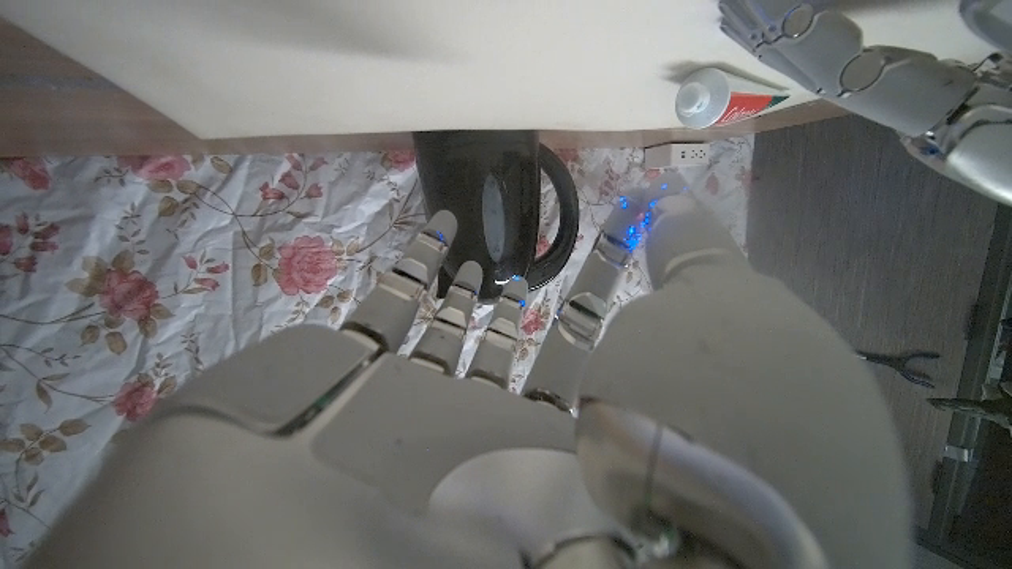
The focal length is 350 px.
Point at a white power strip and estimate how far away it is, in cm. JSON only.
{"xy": [669, 155], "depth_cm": 78.0}
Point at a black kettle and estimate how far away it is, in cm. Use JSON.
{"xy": [479, 165], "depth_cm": 39.6}
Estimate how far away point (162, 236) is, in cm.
45.2
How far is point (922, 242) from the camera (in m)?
1.356
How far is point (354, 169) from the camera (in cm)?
54.0
